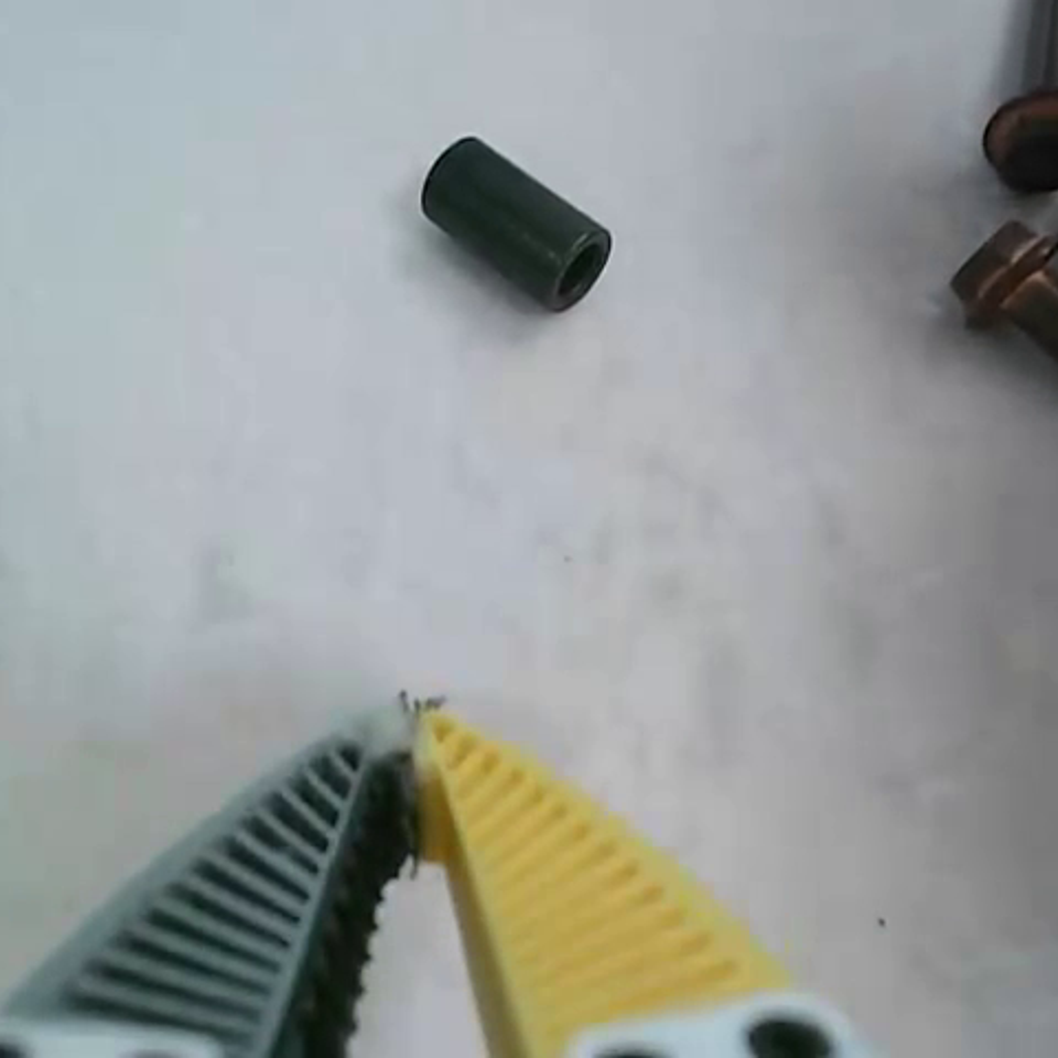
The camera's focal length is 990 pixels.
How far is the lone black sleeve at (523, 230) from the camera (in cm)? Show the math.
Physical size ≈ 4.0 cm
Opposite edges: (432, 164), (594, 282)
Apparent size = √((594 - 432)² + (282 - 164)²) = 200 px
Depth = focal length × physical size / apparent size = 990 × 4.0 / 200 = 19.8 cm
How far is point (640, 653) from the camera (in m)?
0.172
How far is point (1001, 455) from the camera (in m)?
0.180
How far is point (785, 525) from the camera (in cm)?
17.8
